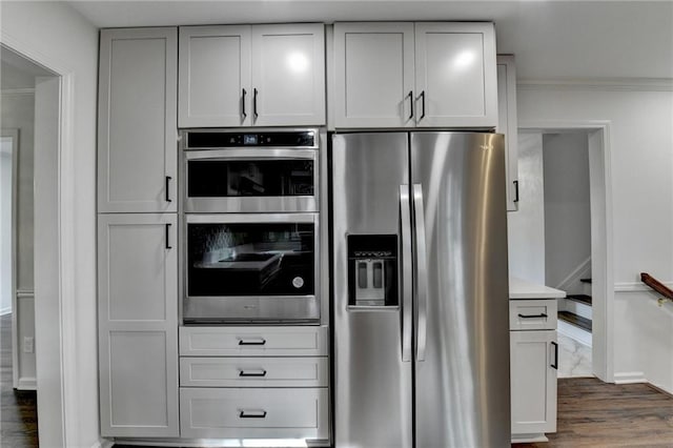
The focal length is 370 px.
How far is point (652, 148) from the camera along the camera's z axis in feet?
9.91

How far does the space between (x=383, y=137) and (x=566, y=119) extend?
1.93 m

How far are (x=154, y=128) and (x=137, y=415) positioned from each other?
1.62 m

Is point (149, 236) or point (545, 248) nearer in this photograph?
point (149, 236)

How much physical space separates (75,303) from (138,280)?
31 centimetres

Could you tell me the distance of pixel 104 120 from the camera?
2088 millimetres

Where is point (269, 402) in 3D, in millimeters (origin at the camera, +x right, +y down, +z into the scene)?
(-373, 996, 2062)

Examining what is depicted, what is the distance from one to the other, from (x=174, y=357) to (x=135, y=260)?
0.59m

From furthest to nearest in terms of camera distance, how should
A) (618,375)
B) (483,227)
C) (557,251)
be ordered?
(557,251)
(618,375)
(483,227)

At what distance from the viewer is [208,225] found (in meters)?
2.06

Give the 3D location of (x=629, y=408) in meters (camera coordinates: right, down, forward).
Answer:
(2.08, 1.31, 2.62)

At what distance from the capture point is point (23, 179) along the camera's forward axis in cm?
298

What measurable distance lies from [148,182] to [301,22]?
48.9 inches

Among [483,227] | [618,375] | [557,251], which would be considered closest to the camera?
[483,227]

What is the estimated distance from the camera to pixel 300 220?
2045 mm

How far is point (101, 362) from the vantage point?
208cm

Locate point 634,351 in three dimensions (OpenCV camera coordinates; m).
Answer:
(2.44, 1.04, 3.02)

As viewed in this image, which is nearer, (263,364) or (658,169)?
(263,364)

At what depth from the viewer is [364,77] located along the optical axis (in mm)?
2041

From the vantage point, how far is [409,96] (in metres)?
2.04

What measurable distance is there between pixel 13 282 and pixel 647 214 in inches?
203

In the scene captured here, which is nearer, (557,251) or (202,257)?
(202,257)

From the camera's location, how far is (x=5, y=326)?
4453 mm
